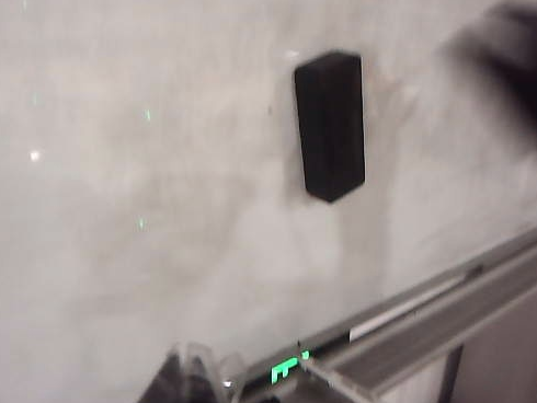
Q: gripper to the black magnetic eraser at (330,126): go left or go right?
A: right
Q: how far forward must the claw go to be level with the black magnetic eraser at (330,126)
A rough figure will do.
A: 32 centimeters
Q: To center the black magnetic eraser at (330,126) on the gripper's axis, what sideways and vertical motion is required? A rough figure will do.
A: right: 9 centimeters and down: 9 centimeters
